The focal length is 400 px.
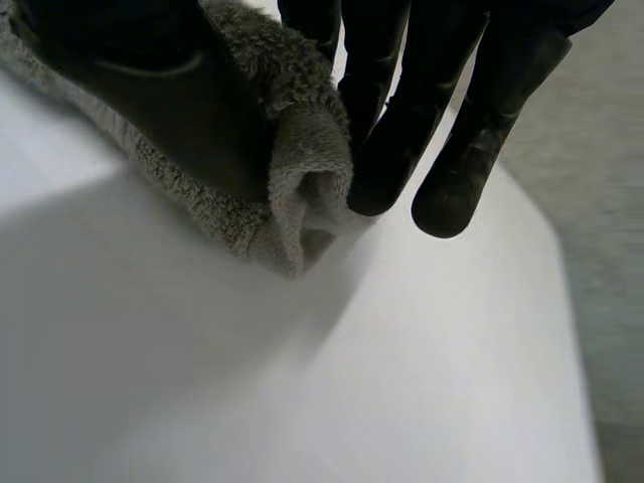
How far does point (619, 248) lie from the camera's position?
0.560m

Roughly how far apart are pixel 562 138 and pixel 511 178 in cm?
8.1

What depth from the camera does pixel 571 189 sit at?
1.818 feet

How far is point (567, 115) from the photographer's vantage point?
518 mm

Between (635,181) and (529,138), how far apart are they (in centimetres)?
14.3

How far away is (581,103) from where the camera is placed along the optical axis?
1.658 feet

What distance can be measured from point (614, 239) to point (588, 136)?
0.516ft

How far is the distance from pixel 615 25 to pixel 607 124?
114 millimetres

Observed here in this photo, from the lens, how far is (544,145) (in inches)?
21.42

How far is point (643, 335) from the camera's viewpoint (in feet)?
1.966

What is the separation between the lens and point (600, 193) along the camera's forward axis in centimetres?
54.1

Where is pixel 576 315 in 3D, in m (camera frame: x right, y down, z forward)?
(0.414, 0.124, 0.632)

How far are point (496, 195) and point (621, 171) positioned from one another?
191mm

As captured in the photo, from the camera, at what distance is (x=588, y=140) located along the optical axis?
520mm

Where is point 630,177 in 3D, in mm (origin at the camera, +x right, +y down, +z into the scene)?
(412, -80, 518)

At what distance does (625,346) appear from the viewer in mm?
619

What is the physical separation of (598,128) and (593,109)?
0.086 feet

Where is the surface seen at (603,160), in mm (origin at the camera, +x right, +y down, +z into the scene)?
(379, -104, 522)
